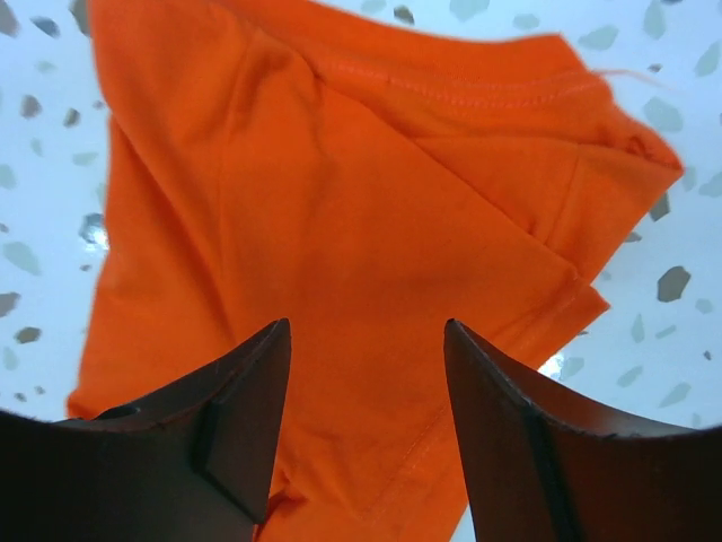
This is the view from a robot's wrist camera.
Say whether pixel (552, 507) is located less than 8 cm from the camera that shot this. yes
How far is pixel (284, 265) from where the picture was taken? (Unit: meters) Close to 0.214 m.
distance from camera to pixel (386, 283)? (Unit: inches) The camera is 8.4 in from pixel (386, 283).
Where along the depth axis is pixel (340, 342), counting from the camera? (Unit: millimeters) The depth is 220 mm.
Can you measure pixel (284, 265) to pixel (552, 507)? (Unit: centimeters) approx 16.9 cm
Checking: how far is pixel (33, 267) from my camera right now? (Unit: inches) Close to 8.8 in.
